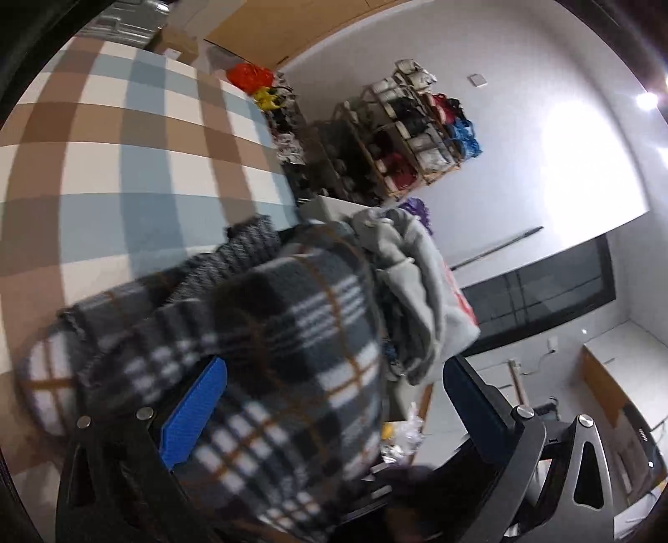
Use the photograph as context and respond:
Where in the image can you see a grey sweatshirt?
(417, 287)

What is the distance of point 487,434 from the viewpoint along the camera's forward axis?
0.065 meters

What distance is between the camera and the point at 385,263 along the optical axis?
0.328 m

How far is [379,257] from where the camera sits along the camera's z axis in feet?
1.085

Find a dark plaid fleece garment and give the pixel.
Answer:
[288,334]

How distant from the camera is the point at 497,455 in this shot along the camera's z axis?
0.185 ft

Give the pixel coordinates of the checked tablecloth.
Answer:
(125, 146)
